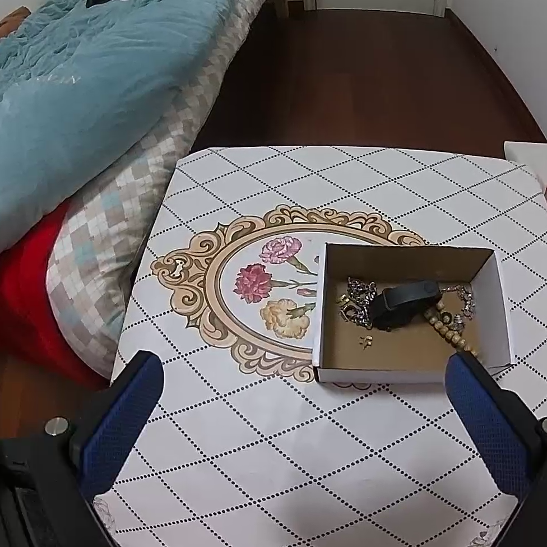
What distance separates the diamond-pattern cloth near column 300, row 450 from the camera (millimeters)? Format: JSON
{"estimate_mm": 293}
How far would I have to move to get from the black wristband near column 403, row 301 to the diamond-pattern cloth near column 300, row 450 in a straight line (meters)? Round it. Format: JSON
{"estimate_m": 0.17}
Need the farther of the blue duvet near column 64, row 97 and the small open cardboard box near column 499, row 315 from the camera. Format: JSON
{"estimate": "blue duvet"}
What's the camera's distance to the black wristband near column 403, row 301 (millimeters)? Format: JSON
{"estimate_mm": 311}
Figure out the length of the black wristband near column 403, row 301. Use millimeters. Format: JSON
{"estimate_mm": 76}
